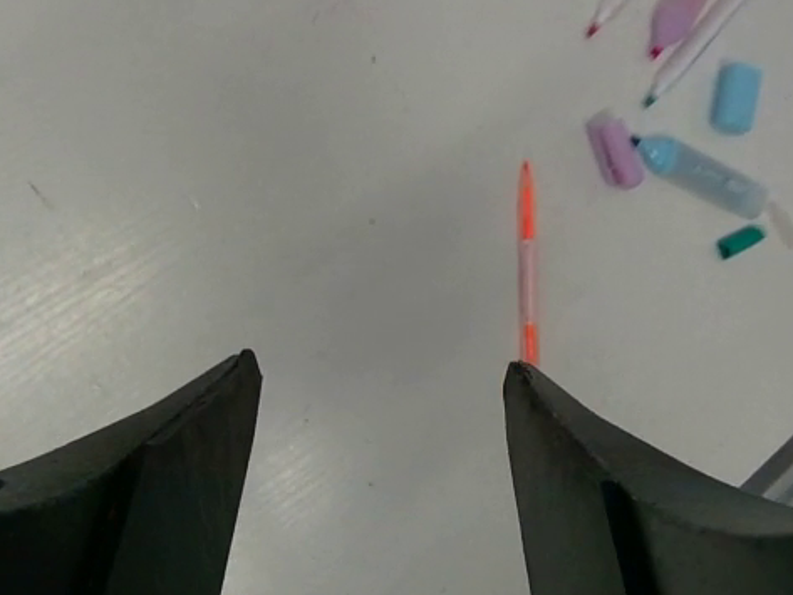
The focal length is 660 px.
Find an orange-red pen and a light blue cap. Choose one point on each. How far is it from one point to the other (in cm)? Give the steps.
Orange-red pen: at (527, 191), depth ≈ 38.0 cm
Light blue cap: at (738, 77), depth ≈ 40.8 cm
Difference across the image ≈ 15.8 cm
Depth difference = 40.8 - 38.0 = 2.8 cm
Straight-line distance = √(difference across the image² + depth difference²) = √(15.8² + 2.8²) = 16.0 cm
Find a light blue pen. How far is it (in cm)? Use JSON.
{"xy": [671, 158], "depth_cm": 39.8}
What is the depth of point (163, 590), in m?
0.093
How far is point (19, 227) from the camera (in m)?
0.307
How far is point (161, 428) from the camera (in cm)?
9.9
